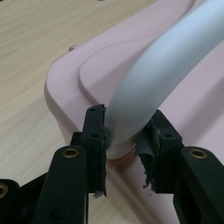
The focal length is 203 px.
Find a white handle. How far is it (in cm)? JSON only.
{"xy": [159, 79], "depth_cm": 7.6}
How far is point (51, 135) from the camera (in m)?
0.269
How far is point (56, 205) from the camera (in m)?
0.050
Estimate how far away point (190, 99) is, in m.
0.168
